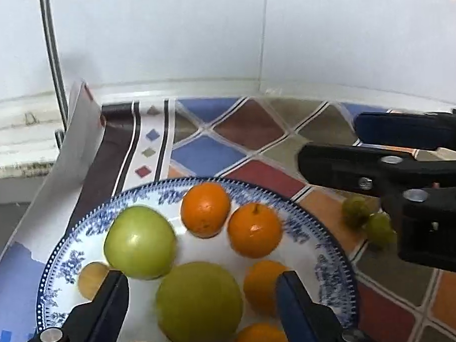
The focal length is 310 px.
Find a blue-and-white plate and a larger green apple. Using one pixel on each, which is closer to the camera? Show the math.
Blue-and-white plate: pixel (335, 273), depth ≈ 20.0 cm
Larger green apple: pixel (200, 305), depth ≈ 14.7 cm
Depths: 14.7 < 20.0
Closer: larger green apple
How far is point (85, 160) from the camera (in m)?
0.305
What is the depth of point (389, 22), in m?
0.313
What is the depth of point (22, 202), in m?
0.307
